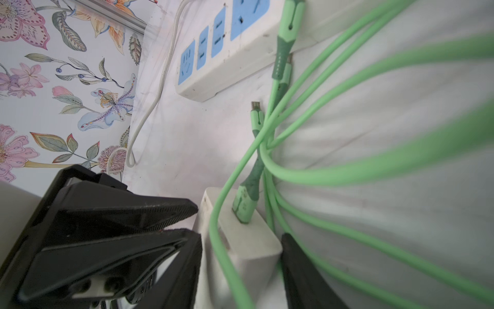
In image space, the end effector points at the white power strip at [232, 48] after moving up.
The sideways correction needed to align the end effector with the white power strip at [232, 48] is 0.3 inches left.
